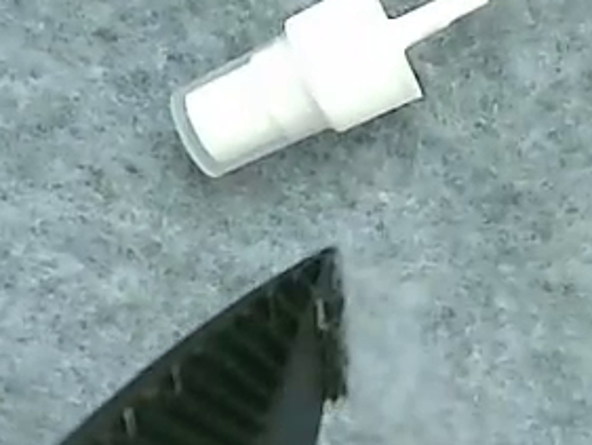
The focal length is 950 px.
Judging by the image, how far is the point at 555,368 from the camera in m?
0.195

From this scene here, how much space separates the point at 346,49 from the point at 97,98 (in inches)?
1.97

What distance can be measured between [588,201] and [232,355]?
3.80 inches

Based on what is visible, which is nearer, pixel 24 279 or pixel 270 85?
pixel 270 85

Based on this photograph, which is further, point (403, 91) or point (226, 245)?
point (226, 245)

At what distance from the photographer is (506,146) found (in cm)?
18.2

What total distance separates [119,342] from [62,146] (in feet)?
0.132

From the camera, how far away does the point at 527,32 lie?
0.579ft

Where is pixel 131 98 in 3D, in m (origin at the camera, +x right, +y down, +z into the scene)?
(-0.031, -0.023, 0.181)

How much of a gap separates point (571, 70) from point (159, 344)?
3.82 inches

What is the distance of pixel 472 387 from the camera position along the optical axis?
0.196m

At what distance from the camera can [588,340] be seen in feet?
0.635

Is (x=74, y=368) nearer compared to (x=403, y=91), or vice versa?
(x=403, y=91)

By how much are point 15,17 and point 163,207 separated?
4.4 centimetres

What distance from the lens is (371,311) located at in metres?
0.191

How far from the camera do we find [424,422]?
197 mm

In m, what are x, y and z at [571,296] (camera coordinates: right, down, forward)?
(0.056, 0.015, 0.190)

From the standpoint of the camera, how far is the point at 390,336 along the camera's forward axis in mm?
192

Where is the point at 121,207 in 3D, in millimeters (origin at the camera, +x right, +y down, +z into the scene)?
(-33, -3, 186)

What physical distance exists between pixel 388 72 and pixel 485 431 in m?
0.081

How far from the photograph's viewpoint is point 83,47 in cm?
17.8
